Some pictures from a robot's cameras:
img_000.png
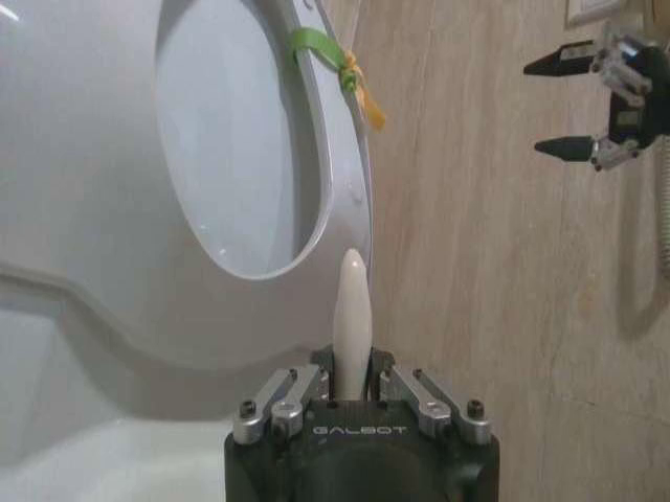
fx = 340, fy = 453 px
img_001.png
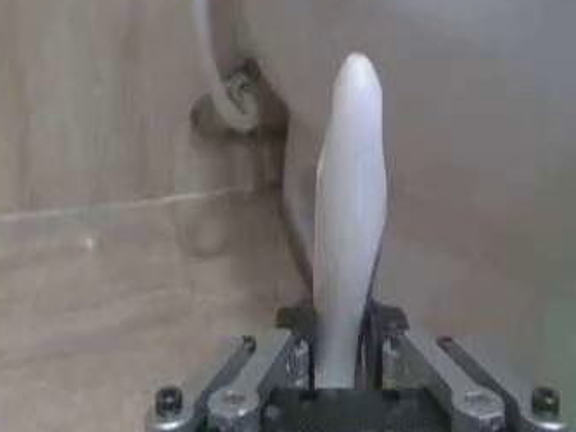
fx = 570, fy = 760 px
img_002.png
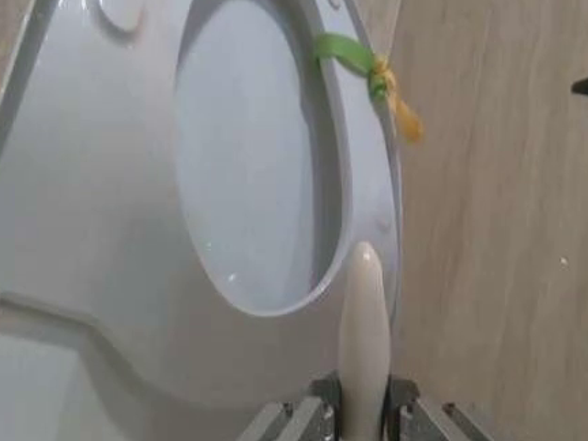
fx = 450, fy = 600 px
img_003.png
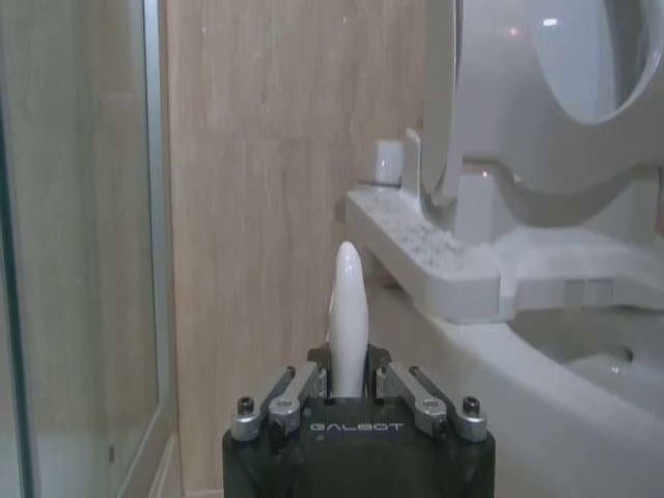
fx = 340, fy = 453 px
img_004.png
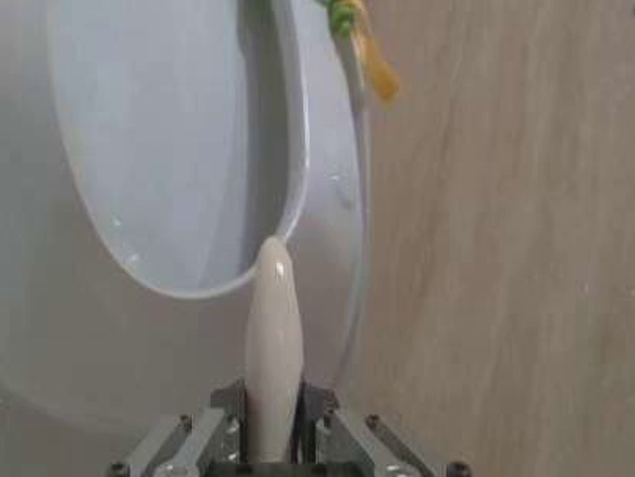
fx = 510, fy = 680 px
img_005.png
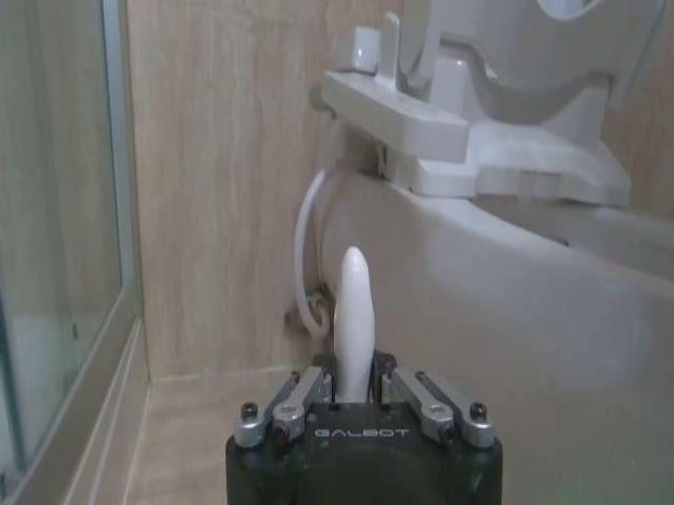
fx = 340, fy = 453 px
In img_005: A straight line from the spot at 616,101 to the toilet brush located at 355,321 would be 63 cm long.
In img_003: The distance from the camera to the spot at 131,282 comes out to 59 cm.
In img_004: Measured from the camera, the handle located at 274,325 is 18 cm away.
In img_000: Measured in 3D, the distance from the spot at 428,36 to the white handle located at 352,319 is 86 cm.
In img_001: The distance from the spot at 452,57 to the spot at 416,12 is 4 cm.
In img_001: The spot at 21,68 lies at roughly 81 cm from the camera.
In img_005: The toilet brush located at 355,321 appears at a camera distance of 18 cm.
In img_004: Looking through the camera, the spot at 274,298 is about 18 cm away.
